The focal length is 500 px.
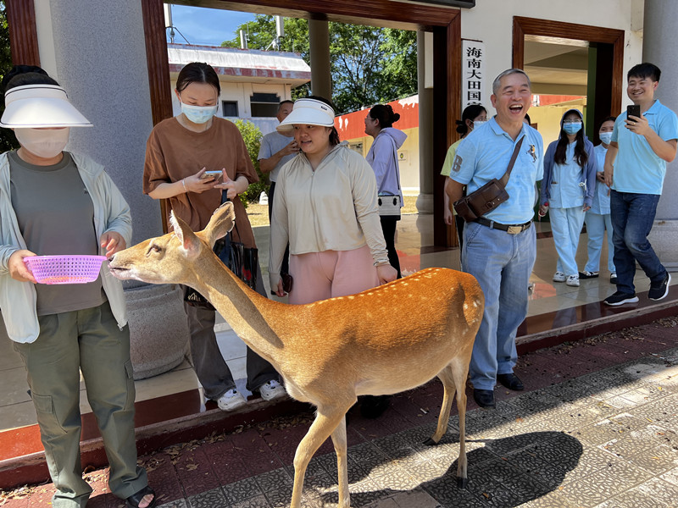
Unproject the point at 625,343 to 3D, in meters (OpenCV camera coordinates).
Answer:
(2.76, 0.86, 4.80)

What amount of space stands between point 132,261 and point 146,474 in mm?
1302

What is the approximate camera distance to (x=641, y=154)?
512 cm

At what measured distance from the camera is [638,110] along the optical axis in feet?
16.0

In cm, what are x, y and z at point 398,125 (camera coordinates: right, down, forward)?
(279, -599, 2331)

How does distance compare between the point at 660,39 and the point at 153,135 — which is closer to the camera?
the point at 153,135

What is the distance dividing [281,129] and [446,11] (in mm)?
4027

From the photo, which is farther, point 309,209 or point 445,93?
point 445,93

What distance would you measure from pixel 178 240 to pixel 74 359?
852 millimetres

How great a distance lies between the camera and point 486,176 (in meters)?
3.48

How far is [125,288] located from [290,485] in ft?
6.98

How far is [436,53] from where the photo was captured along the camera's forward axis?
7.82 m

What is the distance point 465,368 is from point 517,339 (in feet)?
6.24

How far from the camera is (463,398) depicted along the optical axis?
2875mm

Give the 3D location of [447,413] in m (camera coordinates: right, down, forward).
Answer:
(0.68, 1.00, 3.11)

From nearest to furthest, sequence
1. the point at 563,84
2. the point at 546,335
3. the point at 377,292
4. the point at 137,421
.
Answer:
the point at 377,292
the point at 137,421
the point at 546,335
the point at 563,84

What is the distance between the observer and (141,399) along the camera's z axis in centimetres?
358

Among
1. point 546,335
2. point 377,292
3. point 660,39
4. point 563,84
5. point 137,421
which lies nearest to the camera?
point 377,292

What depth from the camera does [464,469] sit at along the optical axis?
2.74m

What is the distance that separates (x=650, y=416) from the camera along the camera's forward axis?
3387 mm

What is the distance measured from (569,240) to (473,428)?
155 inches

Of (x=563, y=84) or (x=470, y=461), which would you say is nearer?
(x=470, y=461)

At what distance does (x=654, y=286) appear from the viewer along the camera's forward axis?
5.43m
